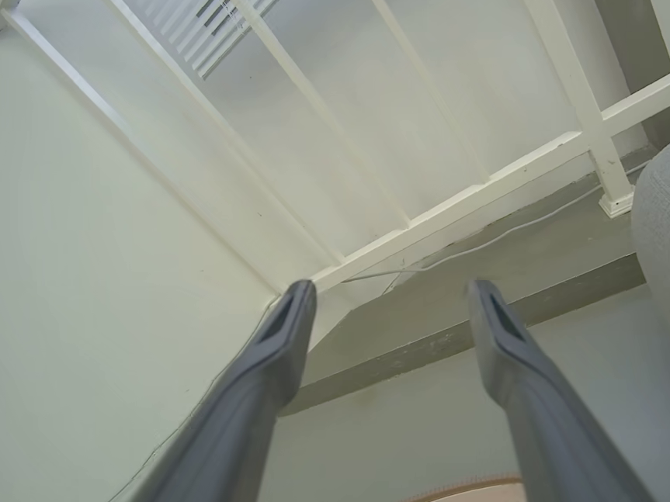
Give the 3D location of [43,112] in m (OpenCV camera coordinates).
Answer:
(-0.604, -0.287, 0.836)

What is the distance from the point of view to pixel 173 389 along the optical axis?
97.1 cm

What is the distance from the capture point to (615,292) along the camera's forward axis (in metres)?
0.620

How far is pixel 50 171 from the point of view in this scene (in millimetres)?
846

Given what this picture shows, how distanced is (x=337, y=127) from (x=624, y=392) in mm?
653

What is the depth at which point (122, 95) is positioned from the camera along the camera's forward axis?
877mm

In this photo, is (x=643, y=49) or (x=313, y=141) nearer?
(x=643, y=49)

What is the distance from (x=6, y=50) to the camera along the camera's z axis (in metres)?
0.808

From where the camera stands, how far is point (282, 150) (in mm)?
1053

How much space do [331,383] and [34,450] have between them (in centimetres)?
66.7

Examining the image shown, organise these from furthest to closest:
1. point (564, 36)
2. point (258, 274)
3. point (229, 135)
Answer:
point (258, 274)
point (229, 135)
point (564, 36)

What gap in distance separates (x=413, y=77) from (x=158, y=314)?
821 millimetres

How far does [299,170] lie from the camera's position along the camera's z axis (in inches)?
42.16

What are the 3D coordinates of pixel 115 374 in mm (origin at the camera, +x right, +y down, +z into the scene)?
(-506, 287, 919)

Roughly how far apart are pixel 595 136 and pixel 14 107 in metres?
1.130

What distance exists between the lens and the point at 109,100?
0.868 m

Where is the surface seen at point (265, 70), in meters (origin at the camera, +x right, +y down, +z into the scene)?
(-0.166, -0.441, 0.955)

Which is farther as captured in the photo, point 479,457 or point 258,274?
point 258,274

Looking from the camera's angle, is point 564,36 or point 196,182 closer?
point 564,36

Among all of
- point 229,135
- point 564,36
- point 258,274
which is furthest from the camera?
point 258,274

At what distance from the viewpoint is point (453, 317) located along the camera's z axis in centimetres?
77.1

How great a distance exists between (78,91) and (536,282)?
99.9 centimetres

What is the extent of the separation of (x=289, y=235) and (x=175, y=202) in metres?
0.287
